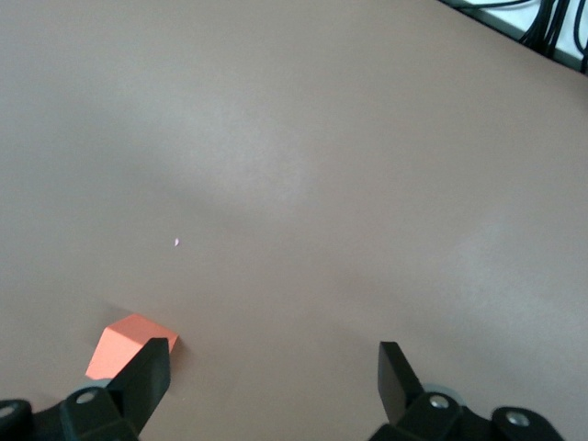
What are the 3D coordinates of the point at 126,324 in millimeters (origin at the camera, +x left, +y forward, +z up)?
(198, 411, -116)

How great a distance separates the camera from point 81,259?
45.2 cm

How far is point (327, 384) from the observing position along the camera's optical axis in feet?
1.38

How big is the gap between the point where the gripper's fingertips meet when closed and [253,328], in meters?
0.28

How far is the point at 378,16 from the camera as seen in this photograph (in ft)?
1.33

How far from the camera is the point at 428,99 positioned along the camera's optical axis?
401mm

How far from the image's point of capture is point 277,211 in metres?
0.42

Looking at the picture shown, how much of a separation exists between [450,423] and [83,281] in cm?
47.6

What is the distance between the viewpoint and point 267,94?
0.42m

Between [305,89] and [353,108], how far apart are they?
0.06 meters

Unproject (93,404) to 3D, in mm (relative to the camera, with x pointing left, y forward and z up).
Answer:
(58, 101, -52)

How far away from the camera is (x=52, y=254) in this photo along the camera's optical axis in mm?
456

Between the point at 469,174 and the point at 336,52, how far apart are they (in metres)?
0.20

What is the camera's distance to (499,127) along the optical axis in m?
0.39

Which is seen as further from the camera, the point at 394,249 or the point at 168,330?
the point at 168,330

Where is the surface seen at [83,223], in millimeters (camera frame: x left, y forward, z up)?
(272, 450, 1)

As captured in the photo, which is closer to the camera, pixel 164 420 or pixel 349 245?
pixel 349 245

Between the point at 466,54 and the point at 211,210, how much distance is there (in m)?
0.34

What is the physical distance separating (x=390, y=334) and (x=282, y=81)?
1.056 feet

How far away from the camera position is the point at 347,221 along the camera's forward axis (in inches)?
16.30

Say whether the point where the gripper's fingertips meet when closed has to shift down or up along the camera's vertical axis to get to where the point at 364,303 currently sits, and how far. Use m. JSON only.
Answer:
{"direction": "down", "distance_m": 0.030}

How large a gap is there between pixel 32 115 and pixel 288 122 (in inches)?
13.09

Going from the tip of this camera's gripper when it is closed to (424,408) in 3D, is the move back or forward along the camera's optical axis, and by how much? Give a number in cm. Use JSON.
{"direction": "back", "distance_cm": 6.2}

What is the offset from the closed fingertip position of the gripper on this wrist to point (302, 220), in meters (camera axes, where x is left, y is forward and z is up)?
(-0.017, 0.255, 0.066)
